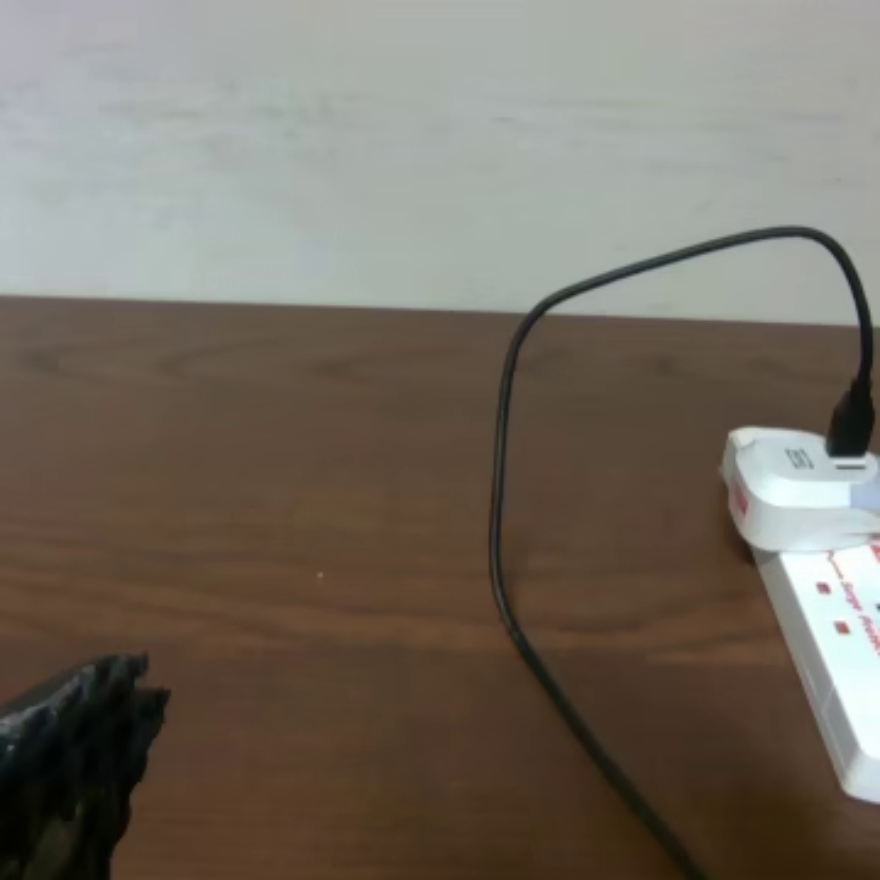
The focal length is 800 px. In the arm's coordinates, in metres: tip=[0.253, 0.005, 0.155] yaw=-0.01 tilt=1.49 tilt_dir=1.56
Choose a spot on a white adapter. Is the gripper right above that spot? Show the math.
White adapter: pixel (812, 502)
Spot straight below the gripper: below the image
Gap right in the image: about 0.124 m
Gap up in the image: about 0.212 m
Image right, in the arm's axes = (cos(yaw), sin(yaw)) = (cos(-0.01), sin(-0.01)) = (1.000, -0.010)
Image up, in the arm's axes = (-sin(yaw), cos(yaw)) = (0.010, 1.000)
Move = gap right * image right + gap up * image up = 0.124 * (1.000, -0.010) + 0.212 * (0.010, 1.000) = (0.126, 0.211) m
New position = tip + move = (0.253, 0.005) + (0.126, 0.211) = (0.379, 0.216) m
Length of the move = sqrt(0.126^2 + 0.211^2) = 0.246 m
Lined up (within 0.02 m)? 0.246 >= 0.02, so no
